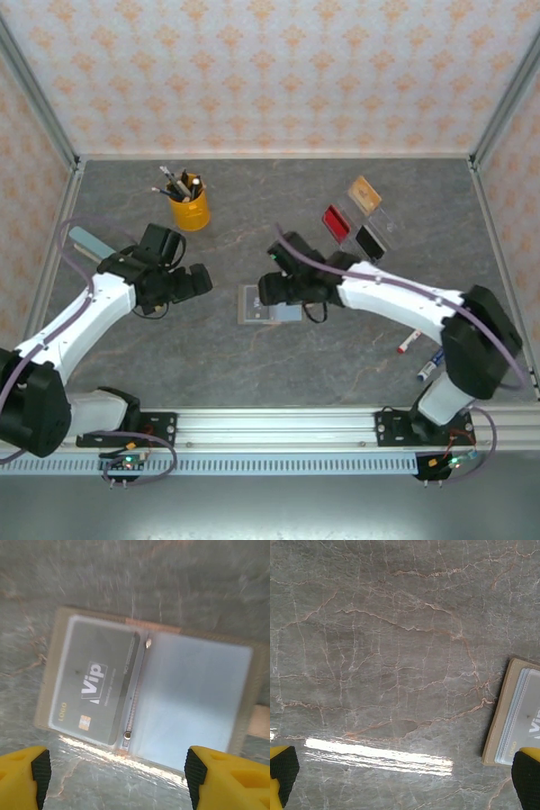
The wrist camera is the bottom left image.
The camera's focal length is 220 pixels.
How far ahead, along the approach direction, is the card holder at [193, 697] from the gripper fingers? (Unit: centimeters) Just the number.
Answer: 6.0
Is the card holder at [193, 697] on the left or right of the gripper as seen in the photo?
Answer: right
